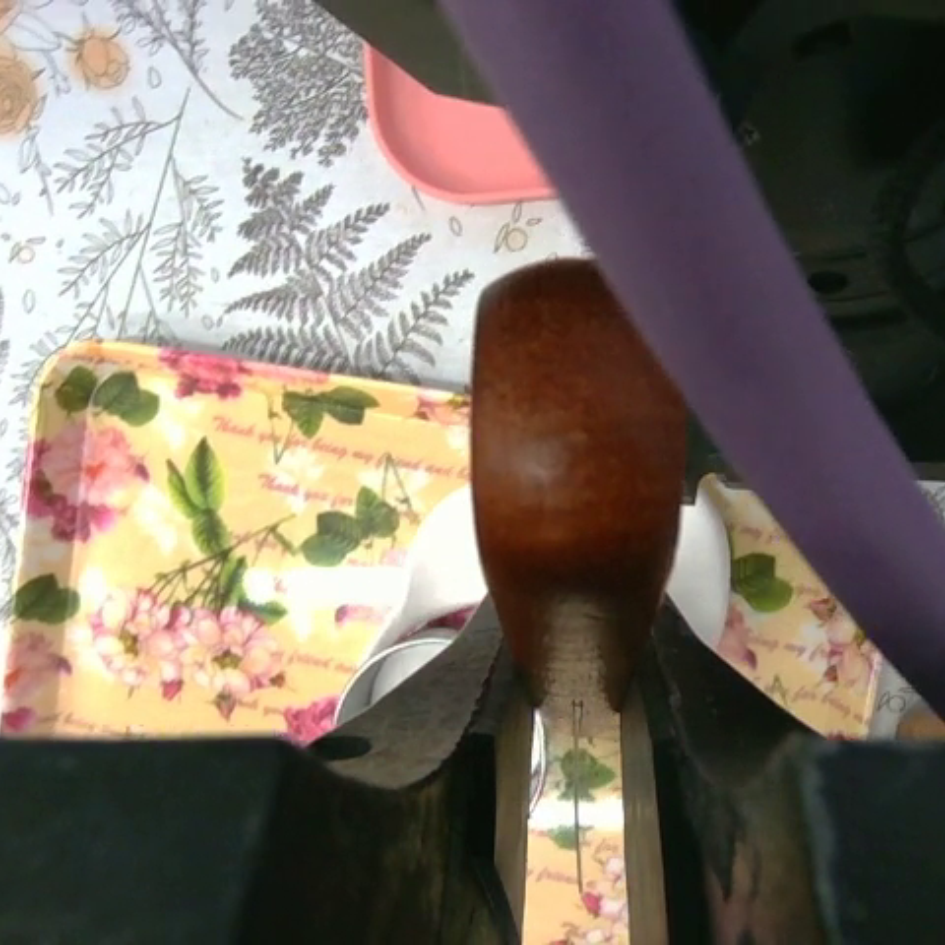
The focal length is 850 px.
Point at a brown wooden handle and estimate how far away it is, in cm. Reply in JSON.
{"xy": [577, 404], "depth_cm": 6.2}
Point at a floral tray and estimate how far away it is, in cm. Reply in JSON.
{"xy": [235, 483], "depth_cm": 30.0}
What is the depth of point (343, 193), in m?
0.293
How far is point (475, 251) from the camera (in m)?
0.291
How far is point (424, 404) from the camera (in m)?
0.286
